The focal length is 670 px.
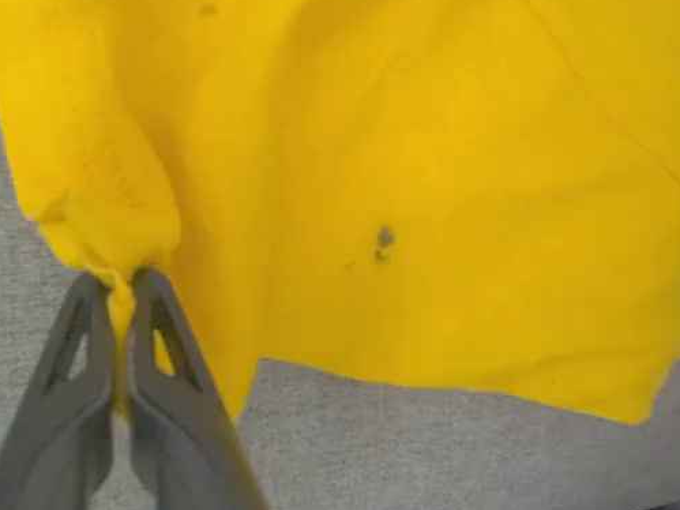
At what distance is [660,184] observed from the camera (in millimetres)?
179

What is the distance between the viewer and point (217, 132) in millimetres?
122

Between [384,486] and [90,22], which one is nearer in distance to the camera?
[90,22]

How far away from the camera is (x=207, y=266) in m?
0.120

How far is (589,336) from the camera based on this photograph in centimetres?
17.5

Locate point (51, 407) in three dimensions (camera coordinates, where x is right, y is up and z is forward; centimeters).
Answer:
(-3.2, -1.7, 7.1)

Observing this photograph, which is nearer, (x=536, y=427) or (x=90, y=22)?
(x=90, y=22)

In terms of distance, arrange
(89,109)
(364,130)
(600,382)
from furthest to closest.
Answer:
(600,382)
(364,130)
(89,109)

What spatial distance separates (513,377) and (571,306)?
21mm

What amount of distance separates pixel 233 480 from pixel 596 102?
0.138 meters

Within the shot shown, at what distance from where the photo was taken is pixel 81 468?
68 mm

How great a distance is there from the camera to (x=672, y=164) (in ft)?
0.602

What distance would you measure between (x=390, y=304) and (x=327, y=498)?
0.049m

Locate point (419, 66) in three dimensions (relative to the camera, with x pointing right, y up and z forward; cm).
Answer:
(1.6, 4.1, 15.2)

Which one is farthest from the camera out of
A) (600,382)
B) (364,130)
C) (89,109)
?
(600,382)

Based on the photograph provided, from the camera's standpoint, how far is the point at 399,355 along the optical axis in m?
0.156

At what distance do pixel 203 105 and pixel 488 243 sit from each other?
7.2 cm

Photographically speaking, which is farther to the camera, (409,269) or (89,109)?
(409,269)

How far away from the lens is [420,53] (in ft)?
0.499

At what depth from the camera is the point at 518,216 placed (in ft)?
0.537

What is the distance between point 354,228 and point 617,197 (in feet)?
0.212

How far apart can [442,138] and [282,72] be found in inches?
1.65

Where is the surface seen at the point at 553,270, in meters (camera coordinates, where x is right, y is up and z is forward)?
(0.045, -0.003, 0.169)
